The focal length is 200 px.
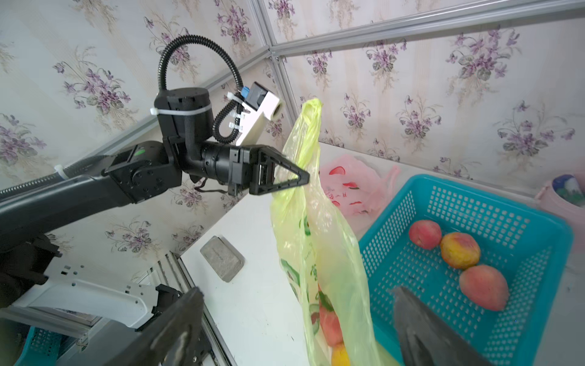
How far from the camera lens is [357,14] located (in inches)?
21.70

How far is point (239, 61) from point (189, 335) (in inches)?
32.31

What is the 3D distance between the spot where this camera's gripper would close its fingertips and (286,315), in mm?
464

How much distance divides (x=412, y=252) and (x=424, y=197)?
0.437 feet

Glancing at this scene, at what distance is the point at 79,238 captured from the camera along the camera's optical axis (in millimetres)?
588

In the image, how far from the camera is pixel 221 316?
0.536 m

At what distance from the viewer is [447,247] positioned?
1.418 feet

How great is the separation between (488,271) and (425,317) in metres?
0.445

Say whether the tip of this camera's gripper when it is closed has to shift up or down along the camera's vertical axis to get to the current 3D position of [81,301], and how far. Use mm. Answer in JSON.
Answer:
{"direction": "down", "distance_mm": 137}

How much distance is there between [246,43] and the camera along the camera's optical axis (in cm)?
74.4

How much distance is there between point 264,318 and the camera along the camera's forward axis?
19.64 inches

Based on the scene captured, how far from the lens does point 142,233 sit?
69.1 cm

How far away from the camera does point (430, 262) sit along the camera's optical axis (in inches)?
18.46

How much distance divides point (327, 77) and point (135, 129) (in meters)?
0.623

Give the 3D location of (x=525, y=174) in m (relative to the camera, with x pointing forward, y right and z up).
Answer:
(0.521, 0.588, 0.018)

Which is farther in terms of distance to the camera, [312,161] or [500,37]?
[500,37]

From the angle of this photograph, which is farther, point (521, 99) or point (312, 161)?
point (521, 99)

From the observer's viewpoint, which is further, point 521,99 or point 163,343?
point 521,99

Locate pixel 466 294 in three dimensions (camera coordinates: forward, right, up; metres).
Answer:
(0.388, 0.326, -0.200)

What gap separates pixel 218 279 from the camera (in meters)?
0.615

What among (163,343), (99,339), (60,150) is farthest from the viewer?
(99,339)

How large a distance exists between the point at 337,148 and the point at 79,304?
82.8 centimetres

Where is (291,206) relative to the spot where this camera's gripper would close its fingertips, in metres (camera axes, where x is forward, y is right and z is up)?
(0.215, -0.005, 0.016)

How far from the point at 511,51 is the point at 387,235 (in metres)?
0.434

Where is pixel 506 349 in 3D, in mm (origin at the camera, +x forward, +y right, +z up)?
(296, 306, -227)

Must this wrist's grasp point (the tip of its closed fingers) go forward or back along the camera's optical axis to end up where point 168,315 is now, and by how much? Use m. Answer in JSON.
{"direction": "back", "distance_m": 0.019}

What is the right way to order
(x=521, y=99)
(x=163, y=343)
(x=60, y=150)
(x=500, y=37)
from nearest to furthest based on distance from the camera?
(x=163, y=343)
(x=500, y=37)
(x=521, y=99)
(x=60, y=150)
